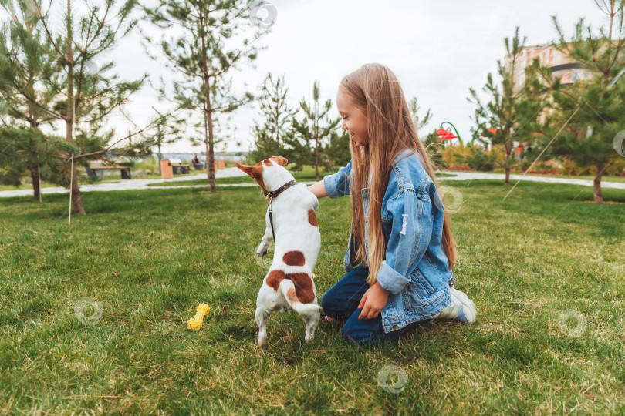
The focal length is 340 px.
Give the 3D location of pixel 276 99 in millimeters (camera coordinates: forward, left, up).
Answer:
(14945, 1597, 4824)

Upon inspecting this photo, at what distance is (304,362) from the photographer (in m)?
1.66

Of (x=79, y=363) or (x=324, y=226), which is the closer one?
(x=79, y=363)

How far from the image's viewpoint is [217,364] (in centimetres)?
168

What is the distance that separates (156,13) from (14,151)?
5.01 metres

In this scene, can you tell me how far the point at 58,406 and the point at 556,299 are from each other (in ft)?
9.58

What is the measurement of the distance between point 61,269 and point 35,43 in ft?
14.6

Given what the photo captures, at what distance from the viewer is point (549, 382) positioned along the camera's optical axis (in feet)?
4.95

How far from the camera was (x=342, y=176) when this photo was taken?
80.4 inches

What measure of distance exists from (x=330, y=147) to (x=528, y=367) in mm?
12074

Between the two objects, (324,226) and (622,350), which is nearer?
(622,350)

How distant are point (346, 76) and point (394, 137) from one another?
1.35ft

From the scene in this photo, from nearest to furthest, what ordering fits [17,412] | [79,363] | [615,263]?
[17,412], [79,363], [615,263]

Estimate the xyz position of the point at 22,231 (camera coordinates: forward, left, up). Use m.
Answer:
(4.64, 4.00, -0.33)

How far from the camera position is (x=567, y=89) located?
7.34 metres

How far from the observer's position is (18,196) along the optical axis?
1066 centimetres

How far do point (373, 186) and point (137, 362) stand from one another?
4.84 feet

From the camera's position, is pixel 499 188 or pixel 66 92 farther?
pixel 499 188

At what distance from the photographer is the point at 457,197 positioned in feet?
6.54

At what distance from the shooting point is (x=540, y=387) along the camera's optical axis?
1.47 m

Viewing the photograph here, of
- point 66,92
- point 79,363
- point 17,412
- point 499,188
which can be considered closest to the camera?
point 17,412

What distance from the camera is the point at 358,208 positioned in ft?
6.49

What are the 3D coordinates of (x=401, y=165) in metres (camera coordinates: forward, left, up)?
(1.64, -0.44, 0.21)
